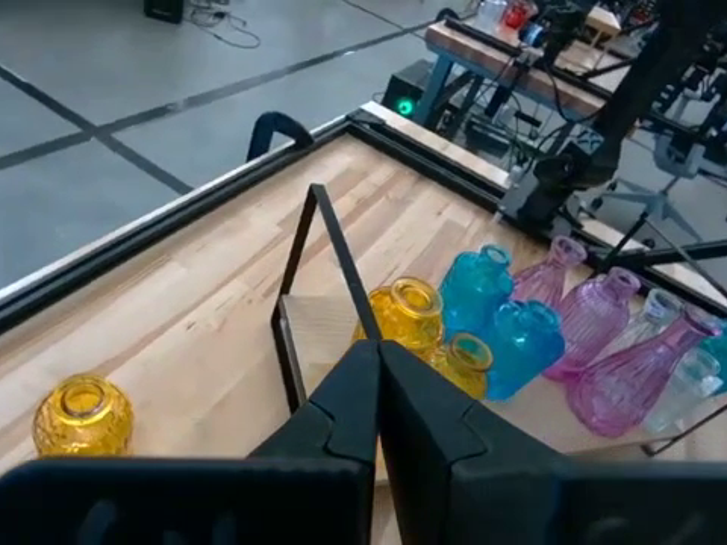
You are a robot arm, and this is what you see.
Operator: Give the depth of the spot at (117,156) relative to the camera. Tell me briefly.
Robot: Depth: 201 cm.
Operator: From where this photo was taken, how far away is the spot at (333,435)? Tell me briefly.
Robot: Around 6 cm.
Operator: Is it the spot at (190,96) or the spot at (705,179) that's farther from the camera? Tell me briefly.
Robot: My answer is the spot at (705,179).
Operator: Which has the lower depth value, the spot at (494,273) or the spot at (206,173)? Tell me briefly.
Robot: Closer: the spot at (494,273)
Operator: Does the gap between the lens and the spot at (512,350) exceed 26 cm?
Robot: Yes.
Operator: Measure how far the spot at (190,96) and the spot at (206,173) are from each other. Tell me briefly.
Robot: It comes to 71 cm.
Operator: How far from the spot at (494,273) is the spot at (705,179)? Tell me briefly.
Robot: About 436 cm apart.
